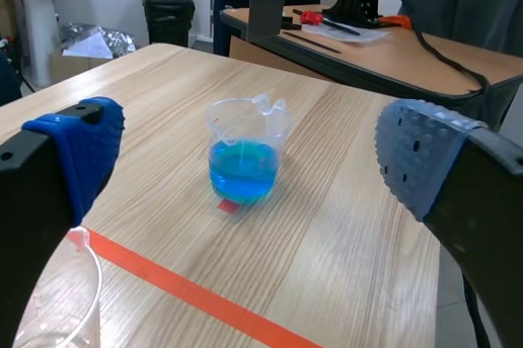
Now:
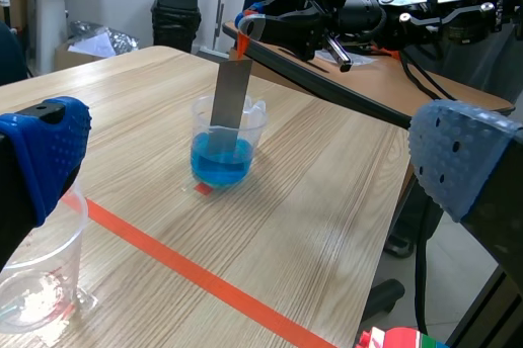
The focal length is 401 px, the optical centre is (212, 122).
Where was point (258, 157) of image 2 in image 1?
[283, 160]
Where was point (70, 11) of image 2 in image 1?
[60, 14]
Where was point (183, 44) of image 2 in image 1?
[180, 35]
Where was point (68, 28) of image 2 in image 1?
[60, 32]
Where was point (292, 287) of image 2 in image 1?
[347, 319]
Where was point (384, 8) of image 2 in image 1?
moved
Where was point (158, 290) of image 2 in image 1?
[195, 343]
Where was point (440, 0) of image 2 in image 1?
moved
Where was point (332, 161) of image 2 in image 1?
[363, 154]
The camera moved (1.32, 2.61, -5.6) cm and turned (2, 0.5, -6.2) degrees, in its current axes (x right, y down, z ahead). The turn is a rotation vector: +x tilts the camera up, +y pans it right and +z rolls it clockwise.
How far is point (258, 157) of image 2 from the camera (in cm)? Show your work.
Match in image 1: (283, 160)
Lens distortion: small
Without the rotation = (283, 160) rotated by (-2, -0.5, 6.2) degrees = (274, 181)
Shift in y = 181 - 157 = 24 px
Pixels from centre = 181 - 122 = 59 px
Depth = (focal length * move down - pixels from centre * move ahead) / shift = (401 * 2.61 - 59 * (-5.6)) / 24 = (1046.61 - (-330.4)) / 24 = 1377.01 / 24 = 57.4 cm
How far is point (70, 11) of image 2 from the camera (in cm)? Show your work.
Match in image 1: (60, 14)
Lens distortion: small
Without the rotation = (60, 14) rotated by (-2, -0.5, 6.2) degrees = (69, 13)
Shift in y = 13 - 11 = 2 px, too small to triangulate
Depth ≈ 275.4 cm
